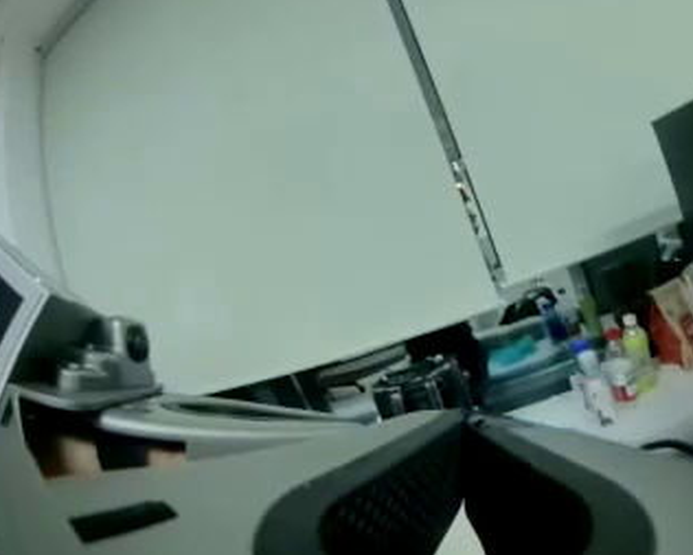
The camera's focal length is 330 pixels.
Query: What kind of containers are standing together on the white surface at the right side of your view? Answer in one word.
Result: Bottles
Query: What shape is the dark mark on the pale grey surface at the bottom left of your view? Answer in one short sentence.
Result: It is roughly a slanted rectangle.
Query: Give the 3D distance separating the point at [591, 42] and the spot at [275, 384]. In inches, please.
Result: 55.9
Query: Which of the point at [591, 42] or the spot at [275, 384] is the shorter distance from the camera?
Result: point at [591, 42]
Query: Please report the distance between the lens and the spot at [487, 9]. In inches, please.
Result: 25.1
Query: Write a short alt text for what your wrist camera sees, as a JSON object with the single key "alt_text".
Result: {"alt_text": "Tilted view past a gripper's dark jaws towards large pale panels, with a cluttered white surface at the right."}
